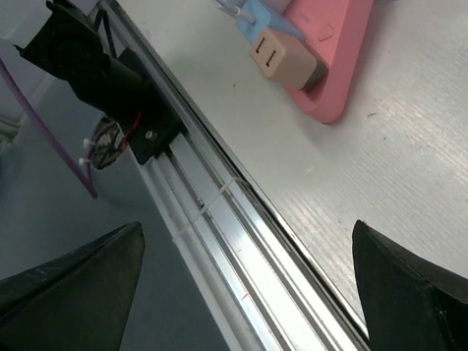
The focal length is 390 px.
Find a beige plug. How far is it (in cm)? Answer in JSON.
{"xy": [285, 61], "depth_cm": 27.1}
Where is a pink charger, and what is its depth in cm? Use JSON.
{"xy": [331, 7], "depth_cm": 30.7}
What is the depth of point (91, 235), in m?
0.472
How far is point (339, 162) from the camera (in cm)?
31.0
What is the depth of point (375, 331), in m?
0.117
